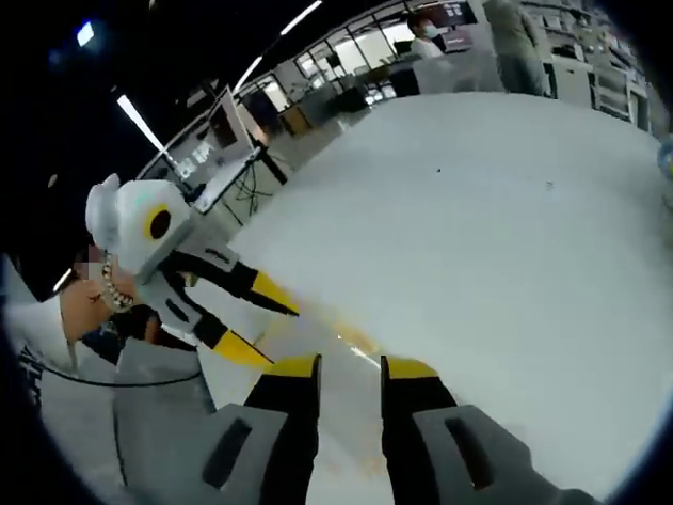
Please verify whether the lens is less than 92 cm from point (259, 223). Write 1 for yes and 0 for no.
1
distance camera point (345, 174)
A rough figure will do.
55 cm
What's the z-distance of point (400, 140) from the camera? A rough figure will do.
55 cm
